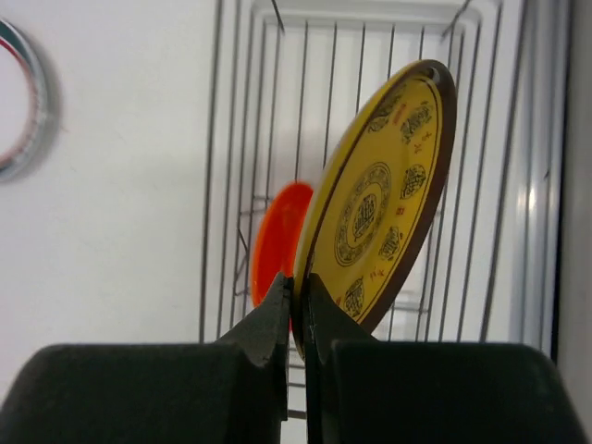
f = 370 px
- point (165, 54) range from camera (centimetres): 41
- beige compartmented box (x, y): Not in the image
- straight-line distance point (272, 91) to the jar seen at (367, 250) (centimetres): Can't see any jar
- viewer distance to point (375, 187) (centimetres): 19
